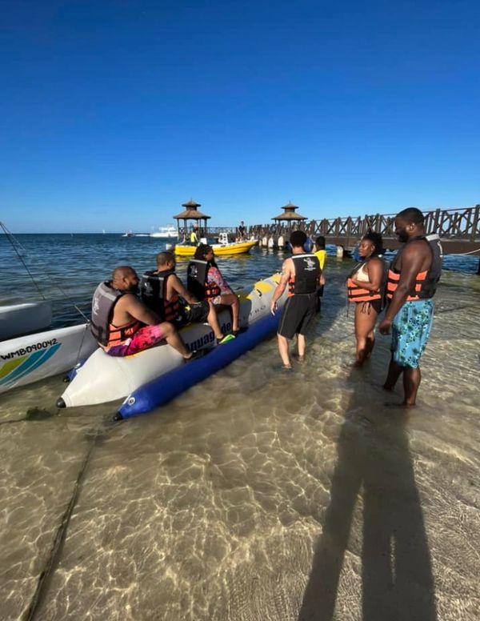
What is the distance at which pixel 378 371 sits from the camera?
16.4 ft

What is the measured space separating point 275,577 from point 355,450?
1.52m

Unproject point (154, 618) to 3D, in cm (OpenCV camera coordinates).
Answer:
(-53, 190, 186)

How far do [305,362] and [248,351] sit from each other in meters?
1.15

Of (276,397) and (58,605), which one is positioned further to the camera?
(276,397)

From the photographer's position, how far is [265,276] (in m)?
16.2

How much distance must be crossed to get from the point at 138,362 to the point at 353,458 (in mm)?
2815

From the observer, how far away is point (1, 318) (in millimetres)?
6324

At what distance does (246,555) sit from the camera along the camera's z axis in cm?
219

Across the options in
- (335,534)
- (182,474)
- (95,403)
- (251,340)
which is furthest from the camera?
(251,340)

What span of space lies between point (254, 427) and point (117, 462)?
1.52 m

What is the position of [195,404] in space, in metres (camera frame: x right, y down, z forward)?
(-0.60, 1.28, 4.09)

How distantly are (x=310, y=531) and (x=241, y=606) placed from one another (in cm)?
72

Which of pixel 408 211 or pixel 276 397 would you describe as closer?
pixel 408 211

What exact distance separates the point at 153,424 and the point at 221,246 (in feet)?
77.2

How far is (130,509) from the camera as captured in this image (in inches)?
101

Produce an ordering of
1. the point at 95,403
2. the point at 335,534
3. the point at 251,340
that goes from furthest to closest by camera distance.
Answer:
the point at 251,340
the point at 95,403
the point at 335,534

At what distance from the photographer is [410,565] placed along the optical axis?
210cm

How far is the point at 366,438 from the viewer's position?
3.35m

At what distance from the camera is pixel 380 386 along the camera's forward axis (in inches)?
178

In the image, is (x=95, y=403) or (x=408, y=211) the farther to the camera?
(x=95, y=403)

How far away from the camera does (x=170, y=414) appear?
3.86 meters

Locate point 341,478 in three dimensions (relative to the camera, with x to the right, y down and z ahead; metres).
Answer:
(0.95, 1.58, 2.83)
